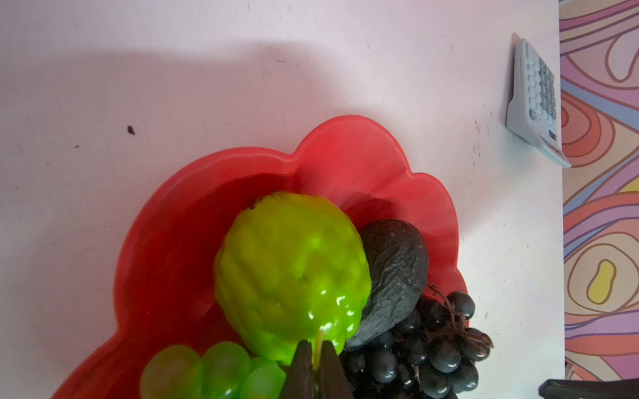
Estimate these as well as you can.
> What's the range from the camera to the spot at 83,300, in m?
0.12 m
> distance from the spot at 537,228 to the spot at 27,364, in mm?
578 mm
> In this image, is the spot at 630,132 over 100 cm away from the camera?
nope
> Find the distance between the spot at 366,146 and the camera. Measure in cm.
16 cm
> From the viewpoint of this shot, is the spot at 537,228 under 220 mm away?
nope
